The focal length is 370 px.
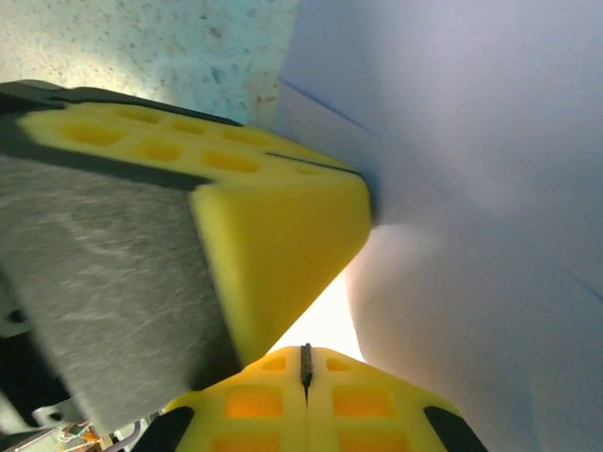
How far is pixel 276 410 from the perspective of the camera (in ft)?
0.227

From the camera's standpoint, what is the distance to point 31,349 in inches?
2.89

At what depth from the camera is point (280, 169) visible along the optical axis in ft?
0.219

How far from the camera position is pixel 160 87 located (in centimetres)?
13.8

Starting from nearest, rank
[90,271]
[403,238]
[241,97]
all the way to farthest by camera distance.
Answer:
1. [90,271]
2. [403,238]
3. [241,97]

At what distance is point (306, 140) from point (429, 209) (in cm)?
3.5

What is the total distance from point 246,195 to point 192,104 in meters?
0.086

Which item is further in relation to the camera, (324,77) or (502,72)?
(324,77)

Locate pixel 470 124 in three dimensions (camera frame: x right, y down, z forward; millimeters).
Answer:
(28, -18, 62)

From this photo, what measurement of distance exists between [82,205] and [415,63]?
0.058 metres

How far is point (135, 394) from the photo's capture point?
0.211 ft

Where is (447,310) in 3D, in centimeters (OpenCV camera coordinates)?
(3.0, 1.7, 7.7)

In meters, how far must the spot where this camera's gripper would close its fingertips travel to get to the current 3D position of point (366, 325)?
0.018

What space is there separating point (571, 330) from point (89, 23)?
0.211 meters

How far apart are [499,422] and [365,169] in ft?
0.199

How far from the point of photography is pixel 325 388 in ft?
0.225

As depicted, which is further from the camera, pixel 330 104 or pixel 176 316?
pixel 330 104

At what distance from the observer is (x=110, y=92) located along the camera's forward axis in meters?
0.094

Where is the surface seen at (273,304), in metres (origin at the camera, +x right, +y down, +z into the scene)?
(-0.005, 0.013, 0.062)

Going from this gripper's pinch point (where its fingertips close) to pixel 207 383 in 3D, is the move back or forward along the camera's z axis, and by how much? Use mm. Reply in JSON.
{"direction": "back", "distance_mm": 28}

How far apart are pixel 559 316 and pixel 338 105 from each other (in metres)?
0.058

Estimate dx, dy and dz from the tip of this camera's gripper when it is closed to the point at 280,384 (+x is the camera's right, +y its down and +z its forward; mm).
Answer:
(-6, -5, -23)

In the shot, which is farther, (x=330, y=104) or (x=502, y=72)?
(x=330, y=104)

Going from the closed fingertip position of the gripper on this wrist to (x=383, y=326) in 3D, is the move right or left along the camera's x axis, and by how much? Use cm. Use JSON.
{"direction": "right", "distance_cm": 1.9}

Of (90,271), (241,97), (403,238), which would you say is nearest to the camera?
(90,271)

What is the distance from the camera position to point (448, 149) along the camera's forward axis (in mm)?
66

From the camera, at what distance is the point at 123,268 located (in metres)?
0.053
